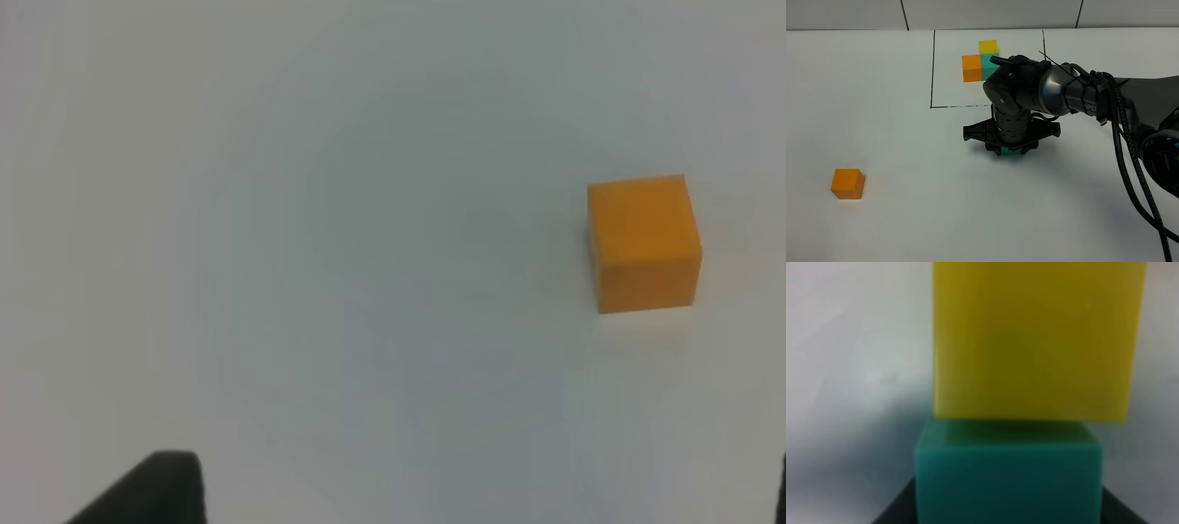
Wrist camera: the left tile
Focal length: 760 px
I need the width of the orange block @ [643, 243].
A) 3.1 centimetres
B) 4.6 centimetres
C) 2.1 centimetres
B)
Work out how far the orange block @ [643, 243] is from the camera's viewpoint.
A) 33.7 centimetres
B) 17.3 centimetres
C) 8.9 centimetres
A)
